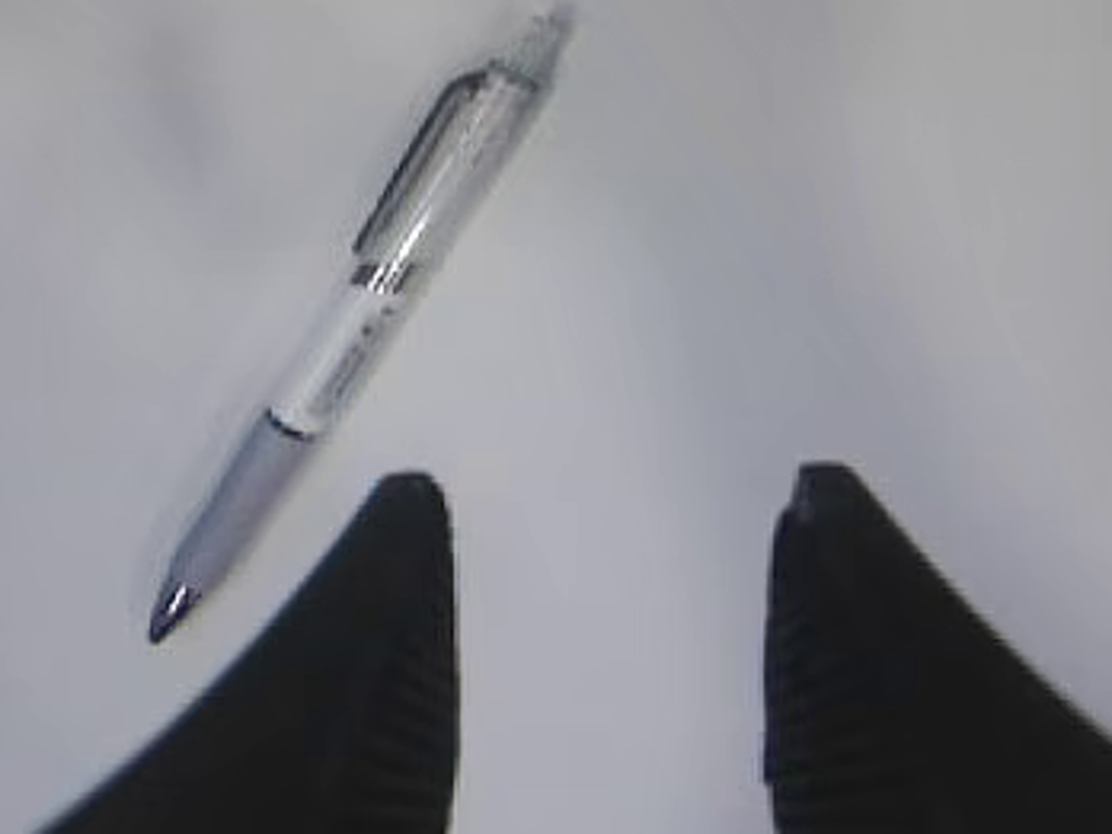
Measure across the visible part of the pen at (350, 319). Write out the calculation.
Real size ≈ 14.8 cm
Opposite edges: (150, 635), (546, 13)
Size in pixels = √((546 − 150)² + (635 − 13)²) = 737 px
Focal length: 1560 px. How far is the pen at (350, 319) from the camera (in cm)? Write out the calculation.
Distance = focal length × real size ÷ size in pixels = 1560 × 14.8 ÷ 737 = 31.3 cm
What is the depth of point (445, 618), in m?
0.11
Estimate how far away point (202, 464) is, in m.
0.32
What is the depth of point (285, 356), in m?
0.32
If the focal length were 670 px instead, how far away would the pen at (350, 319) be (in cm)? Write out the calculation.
Distance = focal length × real size ÷ size in pixels = 670 × 14.8 ÷ 737 = 13.5 cm
